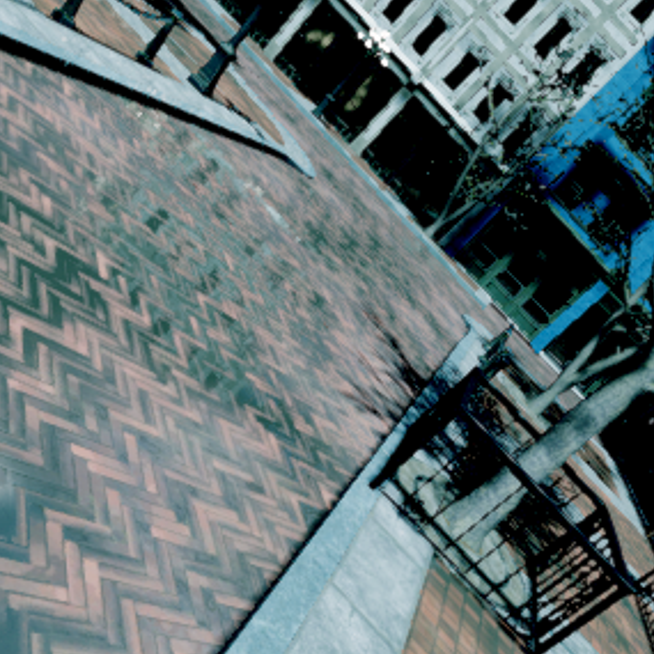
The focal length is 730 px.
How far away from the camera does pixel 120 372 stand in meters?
4.75

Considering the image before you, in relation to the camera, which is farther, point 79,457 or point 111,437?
point 111,437

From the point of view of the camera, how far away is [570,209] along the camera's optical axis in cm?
2849

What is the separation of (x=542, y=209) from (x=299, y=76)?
1088 centimetres

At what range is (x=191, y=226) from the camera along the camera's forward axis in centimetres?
815

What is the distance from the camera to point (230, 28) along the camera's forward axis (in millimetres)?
27593

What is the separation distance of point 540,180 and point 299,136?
11.4 metres

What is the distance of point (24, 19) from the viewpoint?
28.4 feet

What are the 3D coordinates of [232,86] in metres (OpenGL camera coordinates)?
(-2.03, 5.14, -17.57)

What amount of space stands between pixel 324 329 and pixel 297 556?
488cm

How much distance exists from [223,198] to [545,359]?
70.4ft

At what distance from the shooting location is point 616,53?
27993 mm

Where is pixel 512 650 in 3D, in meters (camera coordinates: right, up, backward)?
(1.53, -2.67, -5.62)

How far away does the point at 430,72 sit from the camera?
2961 centimetres

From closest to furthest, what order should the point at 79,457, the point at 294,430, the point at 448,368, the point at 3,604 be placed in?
1. the point at 3,604
2. the point at 79,457
3. the point at 294,430
4. the point at 448,368

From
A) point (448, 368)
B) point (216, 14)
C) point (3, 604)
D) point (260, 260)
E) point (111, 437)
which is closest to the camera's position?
point (3, 604)

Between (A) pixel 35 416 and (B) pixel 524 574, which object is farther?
(B) pixel 524 574

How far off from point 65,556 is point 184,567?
70 cm

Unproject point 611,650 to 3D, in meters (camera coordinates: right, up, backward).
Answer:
(3.19, -3.62, -7.58)

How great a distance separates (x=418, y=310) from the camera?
15.3 meters

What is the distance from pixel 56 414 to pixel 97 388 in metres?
0.49

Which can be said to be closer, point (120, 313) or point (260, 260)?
point (120, 313)

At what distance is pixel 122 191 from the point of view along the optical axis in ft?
24.2
